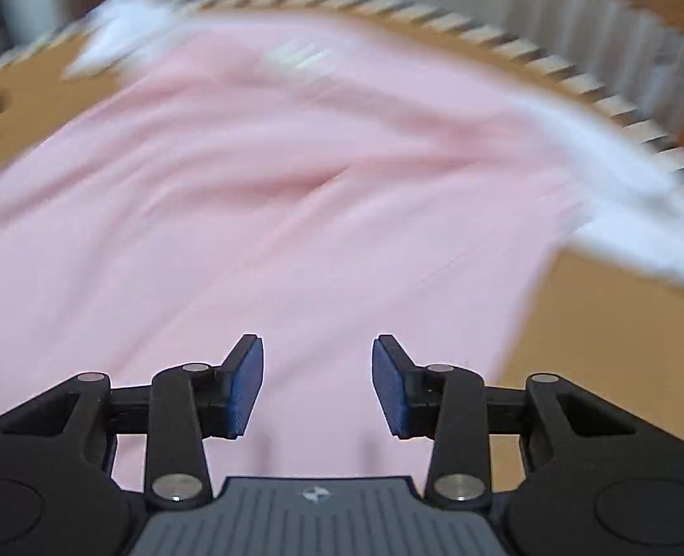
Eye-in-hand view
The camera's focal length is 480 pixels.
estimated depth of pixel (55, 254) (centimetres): 22.1
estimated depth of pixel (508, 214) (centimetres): 26.2
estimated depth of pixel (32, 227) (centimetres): 22.9
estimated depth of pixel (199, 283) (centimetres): 22.1
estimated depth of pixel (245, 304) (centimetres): 21.7
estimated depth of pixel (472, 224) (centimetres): 25.6
